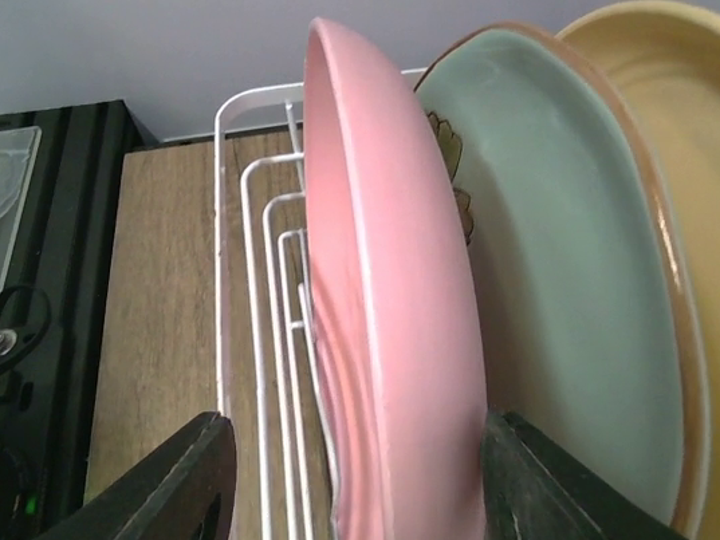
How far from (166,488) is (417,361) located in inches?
1.79

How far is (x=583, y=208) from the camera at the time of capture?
0.12 metres

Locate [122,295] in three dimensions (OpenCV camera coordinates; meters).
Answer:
(-0.147, 0.016, 0.320)

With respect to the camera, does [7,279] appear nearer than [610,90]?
No

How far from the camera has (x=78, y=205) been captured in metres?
0.36

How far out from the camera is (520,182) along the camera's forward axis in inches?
6.13

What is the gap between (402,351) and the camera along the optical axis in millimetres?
92

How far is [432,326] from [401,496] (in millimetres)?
30

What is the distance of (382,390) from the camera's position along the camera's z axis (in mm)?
89

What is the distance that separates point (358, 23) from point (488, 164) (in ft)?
0.90

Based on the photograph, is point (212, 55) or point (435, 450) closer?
point (435, 450)

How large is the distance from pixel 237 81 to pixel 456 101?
11.43 inches

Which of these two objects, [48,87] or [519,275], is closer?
[519,275]

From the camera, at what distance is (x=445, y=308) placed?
0.330 feet

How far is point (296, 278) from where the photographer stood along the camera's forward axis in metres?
0.32

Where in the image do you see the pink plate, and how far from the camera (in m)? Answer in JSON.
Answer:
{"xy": [385, 268], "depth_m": 0.095}

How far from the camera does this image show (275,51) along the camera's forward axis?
40.7cm

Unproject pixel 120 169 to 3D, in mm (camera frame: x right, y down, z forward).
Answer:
(-180, -75, 385)
